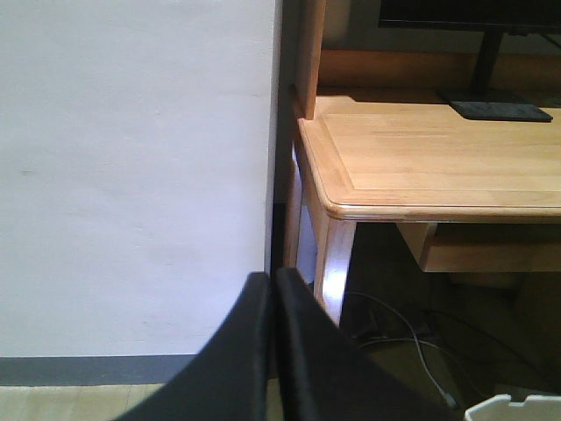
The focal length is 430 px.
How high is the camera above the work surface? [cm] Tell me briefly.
The lens's height over the work surface is 29.3 cm.
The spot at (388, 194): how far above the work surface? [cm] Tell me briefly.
Measured up from the work surface, the spot at (388, 194) is at 0.0 cm.
